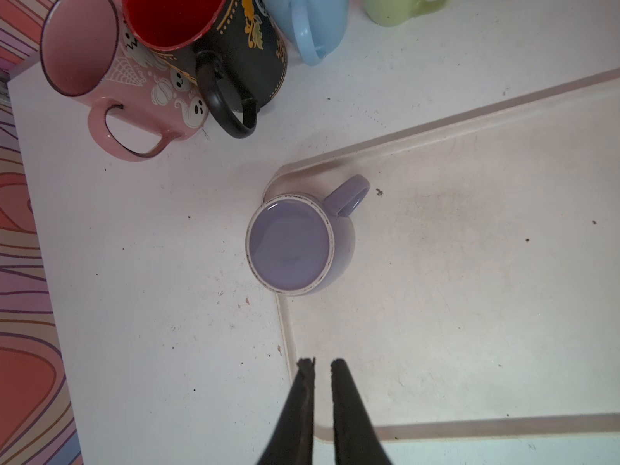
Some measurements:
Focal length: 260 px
**Which is nearer to the camera, would you say: the spot at pixel (74, 317) or the spot at pixel (369, 393)?**
spot at pixel (369, 393)

**When you look at this picture and think about how far things are from the camera, which would you say is nearer, the spot at pixel (132, 338) or the spot at pixel (379, 143)?**
spot at pixel (379, 143)

**Please give distance of the spot at pixel (379, 143) from the spot at pixel (132, 338). Use centimeters.**
38.7

**Tell me how far into the scene the spot at pixel (29, 363) sits, measured from the camera. Use centimeters.**
40.9

**Where along the depth axis is the spot at pixel (492, 305), counting from the camera? Use centimeters.**
23.8

**Estimate the true distance between the spot at pixel (74, 317) and the spot at pixel (492, 305). Use centimeters.**
52.5

